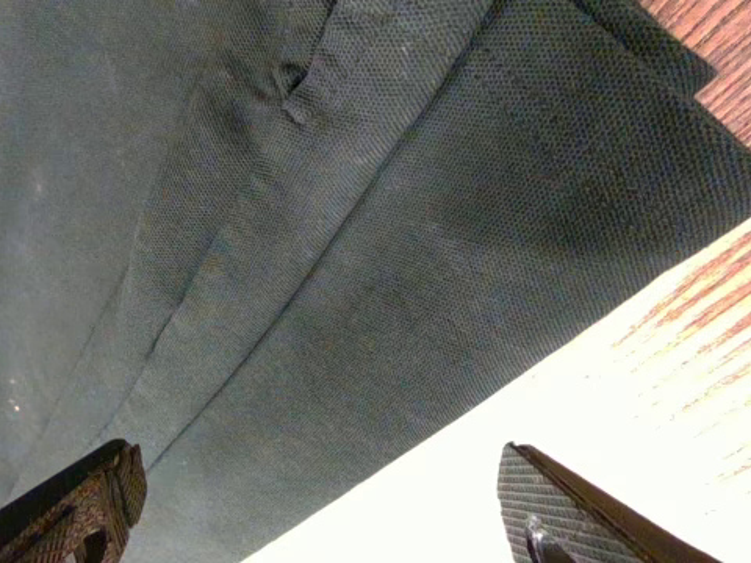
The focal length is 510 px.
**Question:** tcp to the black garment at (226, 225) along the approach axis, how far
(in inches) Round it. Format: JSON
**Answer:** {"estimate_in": 3}

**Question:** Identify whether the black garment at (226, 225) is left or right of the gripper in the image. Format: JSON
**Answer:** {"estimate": "left"}

